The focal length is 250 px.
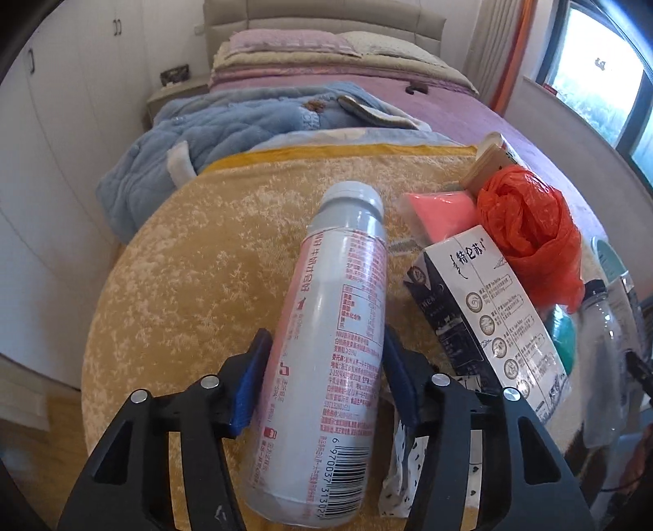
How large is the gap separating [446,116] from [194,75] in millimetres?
1804

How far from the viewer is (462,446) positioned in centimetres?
4.7

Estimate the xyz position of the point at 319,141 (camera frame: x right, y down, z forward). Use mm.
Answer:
(-7, -131, 233)

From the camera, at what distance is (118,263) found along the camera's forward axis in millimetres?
142

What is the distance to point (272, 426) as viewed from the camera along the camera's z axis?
7.1 centimetres

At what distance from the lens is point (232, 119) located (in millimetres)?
339

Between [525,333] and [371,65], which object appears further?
[371,65]

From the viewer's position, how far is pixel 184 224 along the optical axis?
6.23 inches

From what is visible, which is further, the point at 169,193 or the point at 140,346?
the point at 169,193

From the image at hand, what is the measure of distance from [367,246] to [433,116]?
100.9 cm

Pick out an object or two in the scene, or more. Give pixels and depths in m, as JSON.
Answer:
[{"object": "pink-labelled drink bottle", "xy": [333, 359], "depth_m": 0.083}]

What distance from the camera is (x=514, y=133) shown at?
96.6 centimetres

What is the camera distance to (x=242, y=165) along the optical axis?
0.201 m

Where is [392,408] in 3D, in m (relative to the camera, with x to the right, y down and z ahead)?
(0.034, 0.073, 0.115)

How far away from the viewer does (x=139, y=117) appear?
3.693 ft

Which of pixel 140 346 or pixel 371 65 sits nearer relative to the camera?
pixel 140 346

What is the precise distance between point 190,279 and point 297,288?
0.256 feet

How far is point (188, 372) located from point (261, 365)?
0.056 metres
